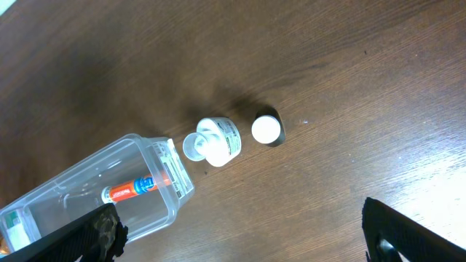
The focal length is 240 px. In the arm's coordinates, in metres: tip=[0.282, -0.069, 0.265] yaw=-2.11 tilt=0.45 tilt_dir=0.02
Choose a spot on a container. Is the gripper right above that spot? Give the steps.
Container: pixel (164, 193)
Spot straight below the gripper: (276, 144)
Gap right in the picture ≈ -0.137 m
Gap up in the picture ≈ -0.060 m
Picture right, in the arm's axes = (cos(yaw), sin(yaw)) = (cos(-2.11), sin(-2.11)) = (-0.513, -0.858)
Picture up, in the arm's axes = (-sin(yaw), cos(yaw)) = (0.858, -0.513)
Move = gap right * picture right + gap up * picture up = -0.137 * (-0.513, -0.858) + (-0.060) * (0.858, -0.513) = (0.019, 0.148) m
Target = tip + move = (0.282, -0.069) + (0.019, 0.148) = (0.301, 0.079) m
Length of the move = sqrt(0.019^2 + 0.148^2) = 0.149 m
Lined up (within 0.02 m)? 0.149 >= 0.02, so no
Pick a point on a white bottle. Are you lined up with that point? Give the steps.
White bottle: pixel (212, 145)
Spot straight below the gripper: (276, 144)
Gap right in the picture ≈ -0.065 m
Gap up in the picture ≈ 0.009 m
Picture right, in the arm's axes = (cos(yaw), sin(yaw)) = (cos(-2.11), sin(-2.11)) = (-0.513, -0.858)
Picture up, in the arm's axes = (-sin(yaw), cos(yaw)) = (0.858, -0.513)
Move = gap right * picture right + gap up * picture up = -0.065 * (-0.513, -0.858) + 0.009 * (0.858, -0.513) = (0.041, 0.051) m
Target = tip + move = (0.282, -0.069) + (0.041, 0.051) = (0.323, -0.018) m
Length of the move = sqrt(0.041^2 + 0.051^2) = 0.065 m
Lined up (within 0.02 m)? 0.065 >= 0.02, so no
